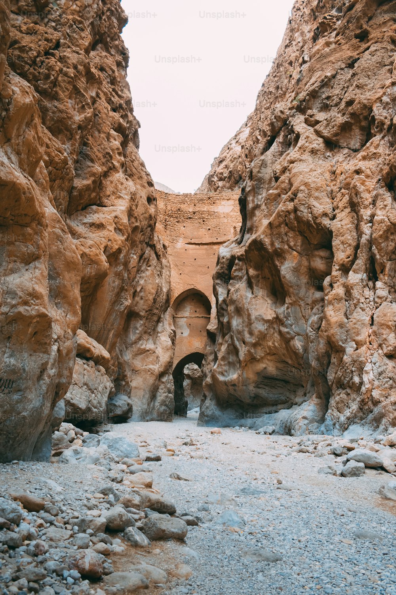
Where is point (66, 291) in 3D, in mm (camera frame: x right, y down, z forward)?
(-1566, -73, 5133)

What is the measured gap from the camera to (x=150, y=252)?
16.1 metres

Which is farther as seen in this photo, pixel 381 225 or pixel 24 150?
pixel 381 225

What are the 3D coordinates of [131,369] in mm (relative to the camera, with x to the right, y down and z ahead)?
(-2249, 2423, 14633)

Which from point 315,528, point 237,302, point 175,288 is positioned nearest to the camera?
point 315,528

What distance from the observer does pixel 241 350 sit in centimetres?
1302

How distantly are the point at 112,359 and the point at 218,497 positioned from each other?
935 cm

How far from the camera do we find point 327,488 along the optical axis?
14.1 feet

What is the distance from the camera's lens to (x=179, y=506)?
3.64 meters

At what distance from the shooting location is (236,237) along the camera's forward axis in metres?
16.7

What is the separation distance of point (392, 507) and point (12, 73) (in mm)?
5398

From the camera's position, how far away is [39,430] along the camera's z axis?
4367 mm

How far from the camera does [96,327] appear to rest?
1139 centimetres

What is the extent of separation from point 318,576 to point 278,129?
544 inches

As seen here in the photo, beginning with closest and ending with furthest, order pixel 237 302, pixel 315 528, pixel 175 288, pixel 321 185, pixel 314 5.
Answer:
pixel 315 528
pixel 321 185
pixel 237 302
pixel 314 5
pixel 175 288

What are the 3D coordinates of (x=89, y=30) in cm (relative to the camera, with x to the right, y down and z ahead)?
(-282, -692, 1120)

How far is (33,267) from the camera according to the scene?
421cm

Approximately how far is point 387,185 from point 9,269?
296 inches

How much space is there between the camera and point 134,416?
45.7 feet

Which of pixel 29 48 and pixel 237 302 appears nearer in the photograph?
pixel 29 48

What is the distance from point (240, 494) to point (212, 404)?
11128 millimetres

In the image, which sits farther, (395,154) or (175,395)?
(175,395)

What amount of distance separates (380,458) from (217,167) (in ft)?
90.9
